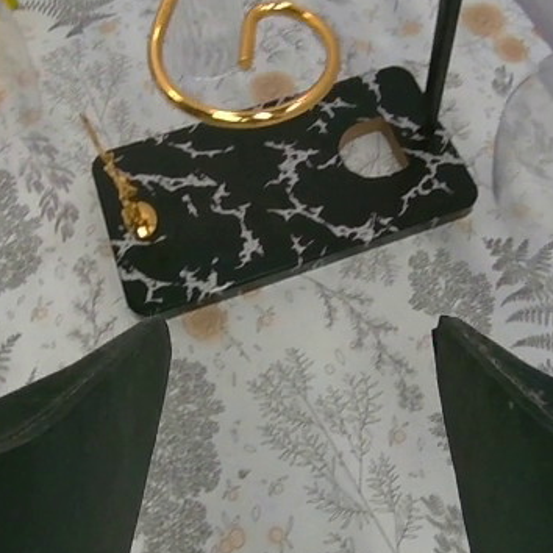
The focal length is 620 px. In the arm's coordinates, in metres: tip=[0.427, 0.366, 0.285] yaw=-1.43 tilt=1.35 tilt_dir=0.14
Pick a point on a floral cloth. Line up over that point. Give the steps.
Floral cloth: pixel (300, 503)
Going straight down, the gripper lands at: (302, 477)
Offset right in the picture ≈ -0.001 m
Offset up in the picture ≈ -0.016 m
Picture right, in the arm's axes = (cos(yaw), sin(yaw)) = (cos(-1.43), sin(-1.43)) = (0.140, -0.990)
Picture up, in the arm's axes = (-sin(yaw), cos(yaw)) = (0.990, 0.140)
Move = offset right × picture right + offset up × picture up = -0.001 × (0.140, -0.990) + (-0.016) × (0.990, 0.140) = (-0.016, -0.001) m
Target = tip + move = (0.427, 0.366) + (-0.016, -0.001) = (0.411, 0.365) m
Length of the move = √((-0.016)² + (-0.001)²) = 0.016 m
Lined up to begin with (within 0.02 m)? 0.016 < 0.02, so yes
